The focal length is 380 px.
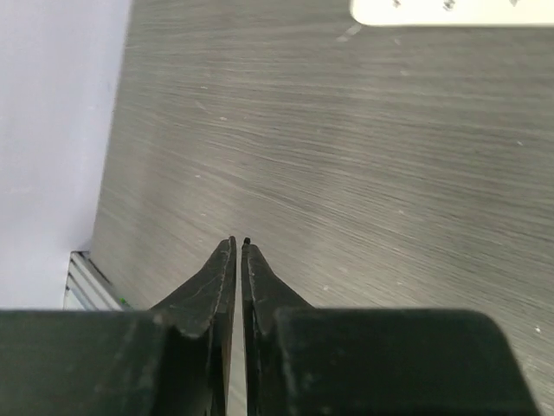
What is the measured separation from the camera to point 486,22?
236 millimetres

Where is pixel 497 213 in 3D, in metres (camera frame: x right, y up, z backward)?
(0.127, -0.003, -0.228)

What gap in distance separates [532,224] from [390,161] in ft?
0.30

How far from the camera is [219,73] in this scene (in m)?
0.41

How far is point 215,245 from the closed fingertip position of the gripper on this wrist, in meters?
0.26

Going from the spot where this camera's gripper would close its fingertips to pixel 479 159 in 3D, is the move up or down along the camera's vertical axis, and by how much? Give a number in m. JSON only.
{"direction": "up", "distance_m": 0.046}

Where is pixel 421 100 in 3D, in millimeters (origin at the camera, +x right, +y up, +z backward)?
(96, 72, -261)

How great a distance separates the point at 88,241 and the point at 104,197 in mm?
161

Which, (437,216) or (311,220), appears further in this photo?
(311,220)

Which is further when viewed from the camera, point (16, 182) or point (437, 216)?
point (16, 182)

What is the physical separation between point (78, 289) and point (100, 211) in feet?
0.55

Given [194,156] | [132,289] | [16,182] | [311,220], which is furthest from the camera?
[16,182]

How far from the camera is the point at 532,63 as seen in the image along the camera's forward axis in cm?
22.0

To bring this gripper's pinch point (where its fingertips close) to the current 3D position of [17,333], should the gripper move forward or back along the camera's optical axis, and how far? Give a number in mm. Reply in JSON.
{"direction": "back", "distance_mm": 118}

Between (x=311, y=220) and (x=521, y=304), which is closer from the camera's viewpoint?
(x=521, y=304)

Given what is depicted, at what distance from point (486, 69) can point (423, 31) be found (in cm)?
5.2

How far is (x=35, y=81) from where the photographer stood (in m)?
0.57

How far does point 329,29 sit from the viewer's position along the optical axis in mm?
314

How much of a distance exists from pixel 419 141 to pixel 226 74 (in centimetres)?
23.0

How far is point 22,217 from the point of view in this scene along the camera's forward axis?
0.61 meters

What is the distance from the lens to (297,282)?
324 millimetres

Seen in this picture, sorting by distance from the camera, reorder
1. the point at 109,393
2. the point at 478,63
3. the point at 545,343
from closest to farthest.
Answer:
the point at 109,393, the point at 545,343, the point at 478,63

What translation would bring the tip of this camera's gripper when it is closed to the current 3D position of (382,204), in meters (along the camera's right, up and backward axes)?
(0.091, 0.019, -0.128)

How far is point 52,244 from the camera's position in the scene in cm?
66.4

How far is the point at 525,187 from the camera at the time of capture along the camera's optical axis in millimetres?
220

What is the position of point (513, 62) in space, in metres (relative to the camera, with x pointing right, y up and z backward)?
(0.135, 0.083, -0.226)

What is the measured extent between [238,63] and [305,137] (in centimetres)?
12.9
